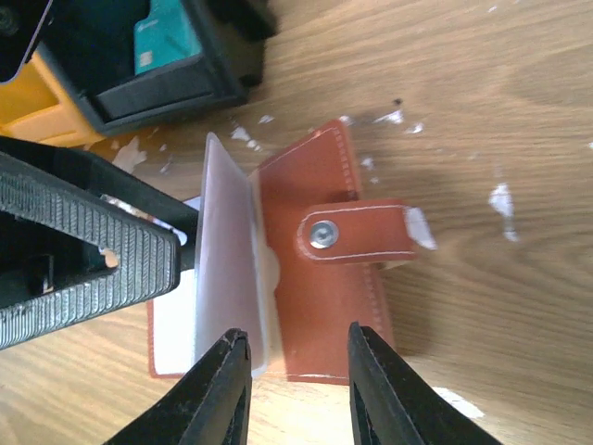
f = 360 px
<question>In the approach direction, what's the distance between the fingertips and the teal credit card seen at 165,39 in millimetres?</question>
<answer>192mm</answer>
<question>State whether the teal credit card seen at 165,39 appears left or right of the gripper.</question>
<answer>left</answer>
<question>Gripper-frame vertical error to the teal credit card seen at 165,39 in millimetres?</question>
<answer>76mm up</answer>
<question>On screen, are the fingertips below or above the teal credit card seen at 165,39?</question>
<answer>below</answer>
